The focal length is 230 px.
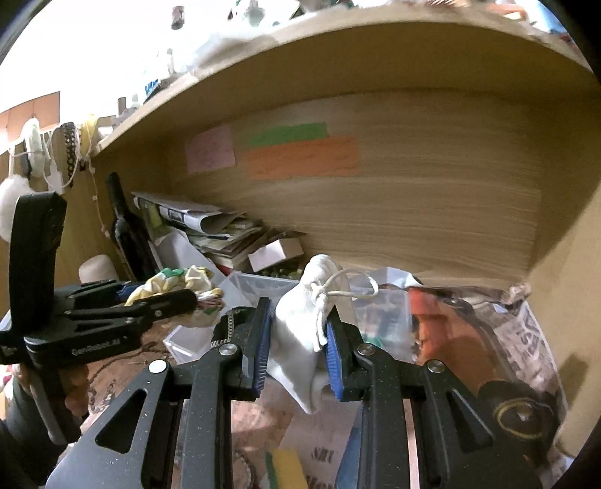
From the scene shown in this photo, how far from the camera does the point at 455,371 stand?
20.7 cm

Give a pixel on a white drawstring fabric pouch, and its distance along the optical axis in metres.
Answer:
(304, 331), 0.102 metres

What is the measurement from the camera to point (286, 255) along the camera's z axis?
376 millimetres

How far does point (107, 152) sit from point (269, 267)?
386 mm

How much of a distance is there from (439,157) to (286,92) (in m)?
0.228

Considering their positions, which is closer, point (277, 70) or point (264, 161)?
point (277, 70)

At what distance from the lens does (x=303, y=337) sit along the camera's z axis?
0.101 metres

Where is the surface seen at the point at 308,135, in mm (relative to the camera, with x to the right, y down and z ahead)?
(22, -183, 340)

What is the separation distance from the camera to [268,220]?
0.449m

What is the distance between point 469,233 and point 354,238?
0.197 meters

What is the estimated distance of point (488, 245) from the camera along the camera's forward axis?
0.275 m

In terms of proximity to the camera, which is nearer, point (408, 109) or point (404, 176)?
point (408, 109)

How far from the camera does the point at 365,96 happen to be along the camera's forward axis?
0.895 feet

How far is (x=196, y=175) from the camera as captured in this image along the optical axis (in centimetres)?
48.1

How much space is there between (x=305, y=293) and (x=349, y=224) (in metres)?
0.287

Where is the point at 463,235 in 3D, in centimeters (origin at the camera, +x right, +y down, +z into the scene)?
(26.2, -2.2, 29.3)

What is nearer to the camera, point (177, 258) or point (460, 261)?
point (460, 261)

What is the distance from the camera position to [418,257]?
345 mm
